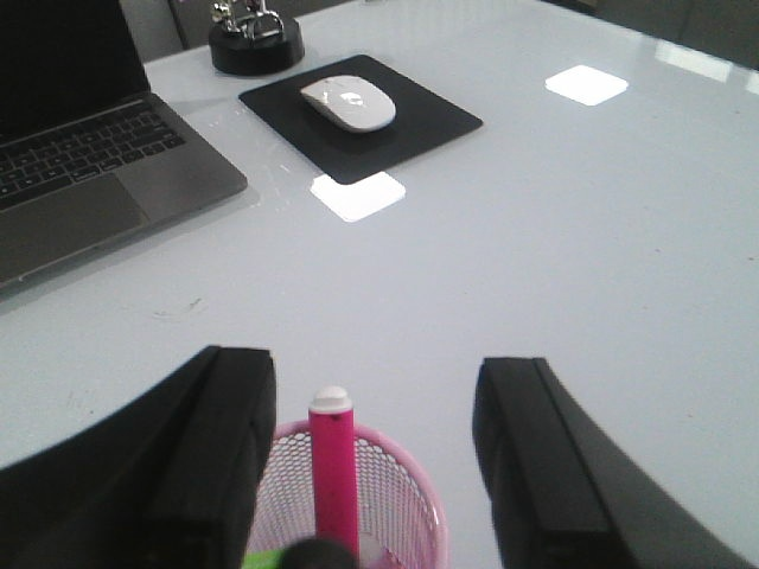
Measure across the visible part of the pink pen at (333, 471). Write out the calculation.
True size ~ 1.4 cm
Edge pixels: (313, 472), (355, 470)
Size in pixels = sqrt((355 - 313)**2 + (472 - 470)**2) = 42 px
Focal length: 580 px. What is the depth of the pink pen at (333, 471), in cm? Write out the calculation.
Depth = focal length * true size / size in pixels = 580 * 1.4 / 42 = 19.3 cm
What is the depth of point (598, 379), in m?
0.342
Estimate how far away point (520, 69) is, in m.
0.638
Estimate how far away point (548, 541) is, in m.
0.073
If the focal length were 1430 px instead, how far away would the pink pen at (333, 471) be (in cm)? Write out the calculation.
Depth = focal length * true size / size in pixels = 1430 * 1.4 / 42 = 47.7 cm
